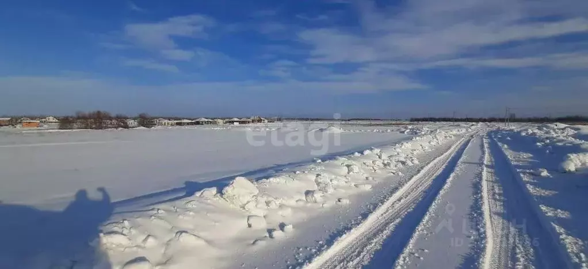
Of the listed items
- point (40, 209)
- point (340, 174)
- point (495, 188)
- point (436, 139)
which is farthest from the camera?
point (436, 139)

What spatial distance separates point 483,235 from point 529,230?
3.47ft

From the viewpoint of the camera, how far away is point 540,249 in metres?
5.09

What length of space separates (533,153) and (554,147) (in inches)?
89.7

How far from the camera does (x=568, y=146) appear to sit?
18.8 metres

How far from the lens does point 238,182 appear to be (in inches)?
293

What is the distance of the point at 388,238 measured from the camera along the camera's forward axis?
567cm

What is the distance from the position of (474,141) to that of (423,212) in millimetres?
24992

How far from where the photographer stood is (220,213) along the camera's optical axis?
648 centimetres

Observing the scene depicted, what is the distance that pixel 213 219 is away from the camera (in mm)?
6203

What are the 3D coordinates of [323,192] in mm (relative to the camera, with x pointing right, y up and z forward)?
(842, -1635, 9023)

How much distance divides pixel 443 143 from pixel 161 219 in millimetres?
25672

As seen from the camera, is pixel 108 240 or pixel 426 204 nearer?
pixel 108 240

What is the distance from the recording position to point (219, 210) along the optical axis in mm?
6594

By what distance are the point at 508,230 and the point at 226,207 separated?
5.55 meters

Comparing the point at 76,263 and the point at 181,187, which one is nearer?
the point at 76,263

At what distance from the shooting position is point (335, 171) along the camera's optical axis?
37.9 feet

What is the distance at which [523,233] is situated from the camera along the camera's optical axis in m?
5.77

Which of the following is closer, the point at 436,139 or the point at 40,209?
the point at 40,209

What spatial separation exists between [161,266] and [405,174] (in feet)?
31.7

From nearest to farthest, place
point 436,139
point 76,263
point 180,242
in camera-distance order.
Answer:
point 76,263, point 180,242, point 436,139

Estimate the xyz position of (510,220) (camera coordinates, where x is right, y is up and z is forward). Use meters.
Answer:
(4.41, -1.76, 6.47)

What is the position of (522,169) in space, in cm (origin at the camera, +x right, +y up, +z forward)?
(947, -143, 1318)
